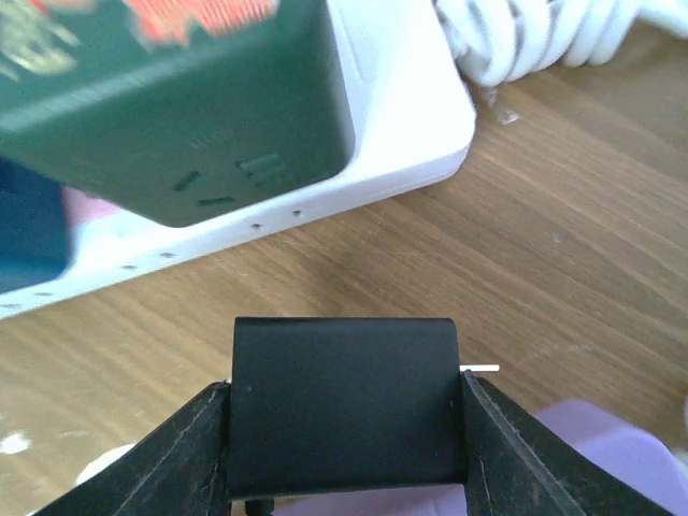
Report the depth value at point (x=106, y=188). The camera is 7.9cm from point (x=106, y=188).
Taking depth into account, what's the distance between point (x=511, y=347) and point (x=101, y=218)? 12.8cm or so.
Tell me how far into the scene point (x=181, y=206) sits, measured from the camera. Close to 9.7cm.
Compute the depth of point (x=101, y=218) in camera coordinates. Somewhere near 11.7cm.
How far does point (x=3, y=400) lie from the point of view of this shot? Around 14.5cm.
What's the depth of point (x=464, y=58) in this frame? Somewhere near 12.8cm.
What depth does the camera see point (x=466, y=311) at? Around 13.4cm.
